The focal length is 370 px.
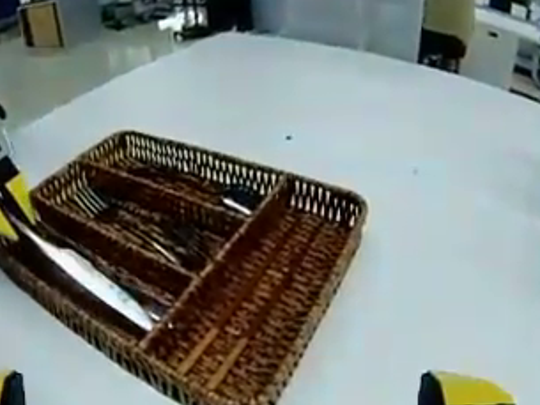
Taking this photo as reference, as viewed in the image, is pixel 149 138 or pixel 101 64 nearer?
pixel 149 138

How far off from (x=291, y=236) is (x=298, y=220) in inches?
1.05

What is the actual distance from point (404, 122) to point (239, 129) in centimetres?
29.6

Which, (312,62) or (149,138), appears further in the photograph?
(312,62)

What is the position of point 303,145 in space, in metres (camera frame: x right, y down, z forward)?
(0.052, -0.085, 0.560)

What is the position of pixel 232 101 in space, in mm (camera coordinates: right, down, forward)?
(-67, -191, 689)

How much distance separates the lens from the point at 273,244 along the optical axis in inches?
15.22

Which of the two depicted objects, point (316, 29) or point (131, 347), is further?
point (316, 29)

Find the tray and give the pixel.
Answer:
(312, 294)

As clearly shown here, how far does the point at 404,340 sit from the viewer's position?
302 millimetres

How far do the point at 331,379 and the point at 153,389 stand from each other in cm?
14.3

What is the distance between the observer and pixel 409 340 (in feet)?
0.987

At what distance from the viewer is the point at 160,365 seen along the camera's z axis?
0.227 m

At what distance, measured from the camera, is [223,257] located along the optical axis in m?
0.321

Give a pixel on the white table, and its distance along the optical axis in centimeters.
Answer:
(477, 230), 41.6 centimeters

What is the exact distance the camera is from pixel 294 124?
2.023 ft

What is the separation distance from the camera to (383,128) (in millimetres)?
618

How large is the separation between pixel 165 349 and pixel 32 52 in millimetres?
5700

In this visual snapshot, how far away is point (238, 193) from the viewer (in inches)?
17.48
